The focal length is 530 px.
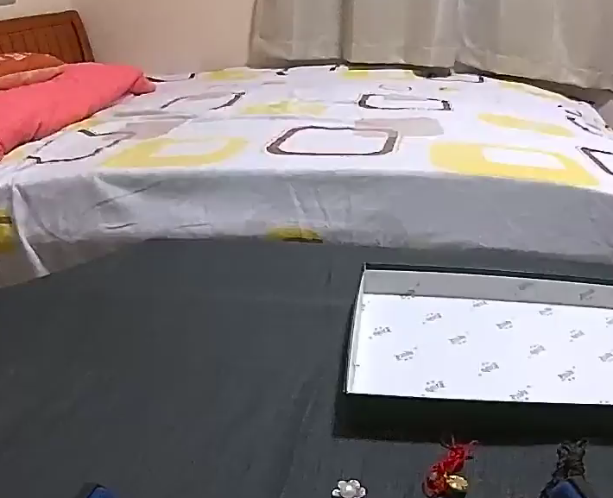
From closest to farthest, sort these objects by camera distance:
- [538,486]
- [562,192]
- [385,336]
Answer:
[538,486] → [385,336] → [562,192]

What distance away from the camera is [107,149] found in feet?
3.220

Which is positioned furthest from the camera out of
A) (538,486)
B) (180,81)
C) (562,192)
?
(180,81)

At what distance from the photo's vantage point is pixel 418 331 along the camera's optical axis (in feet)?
1.620

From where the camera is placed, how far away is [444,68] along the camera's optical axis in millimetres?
1914

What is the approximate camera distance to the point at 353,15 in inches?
74.26

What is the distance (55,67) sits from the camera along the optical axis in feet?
4.808

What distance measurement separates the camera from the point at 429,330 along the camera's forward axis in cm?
49.3

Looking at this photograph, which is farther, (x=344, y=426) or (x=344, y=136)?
(x=344, y=136)

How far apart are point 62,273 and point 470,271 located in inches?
20.43

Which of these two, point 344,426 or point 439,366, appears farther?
point 439,366

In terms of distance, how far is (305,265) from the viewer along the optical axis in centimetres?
66.1

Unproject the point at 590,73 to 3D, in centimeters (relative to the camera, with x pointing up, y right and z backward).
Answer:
(73.2, 108.2, -178.6)

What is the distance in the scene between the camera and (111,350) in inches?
19.32

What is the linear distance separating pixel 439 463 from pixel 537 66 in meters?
1.892

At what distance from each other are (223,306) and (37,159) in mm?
685

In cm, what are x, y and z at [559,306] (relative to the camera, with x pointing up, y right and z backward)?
(-5.5, 27.4, -52.6)

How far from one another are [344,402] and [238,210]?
0.465 m

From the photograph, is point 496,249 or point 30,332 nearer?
point 30,332

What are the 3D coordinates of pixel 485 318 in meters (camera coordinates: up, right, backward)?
(-0.067, 0.181, -0.510)

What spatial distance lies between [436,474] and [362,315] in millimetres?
218

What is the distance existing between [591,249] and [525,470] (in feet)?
1.529

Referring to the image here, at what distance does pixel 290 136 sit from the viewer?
0.988 meters
